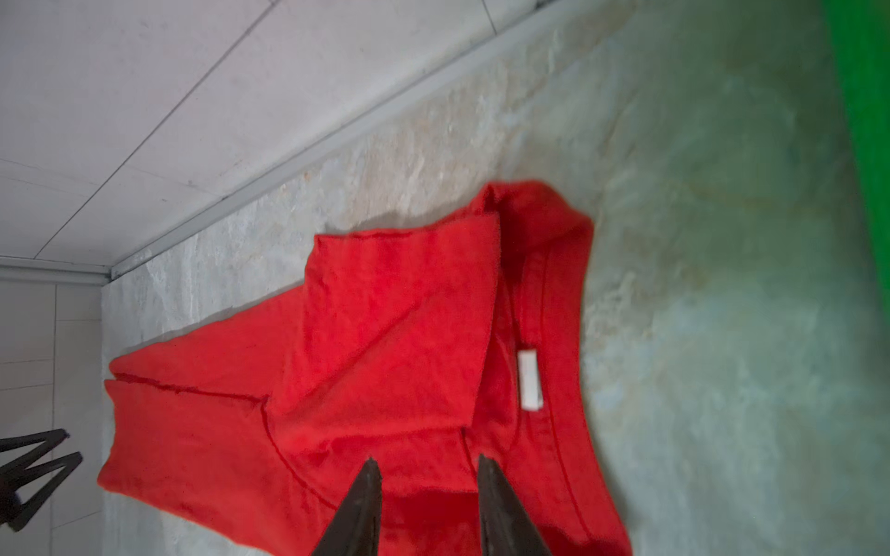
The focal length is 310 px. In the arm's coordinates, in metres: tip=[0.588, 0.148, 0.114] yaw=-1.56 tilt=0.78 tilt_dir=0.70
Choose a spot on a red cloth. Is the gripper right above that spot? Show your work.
Red cloth: pixel (369, 363)
Spot straight below the gripper: (510, 413)
Error right in the picture ≈ -0.087 m
Error up in the picture ≈ 0.021 m
Picture right, in the arm's axes = (cos(yaw), sin(yaw)) = (cos(-1.56), sin(-1.56)) = (0.011, -1.000)
Picture up, in the arm's axes = (-sin(yaw), cos(yaw)) = (1.000, 0.011)
Move = error right × picture right + error up × picture up = -0.087 × (0.011, -1.000) + 0.021 × (1.000, 0.011) = (0.020, 0.087) m
Goal = tip + move = (0.588, 0.148) + (0.020, 0.087) = (0.608, 0.235) m
Length of the move = √(0.020² + 0.087²) = 0.089 m
Lined up (within 0.02 m)? 0.089 ≥ 0.02, so no
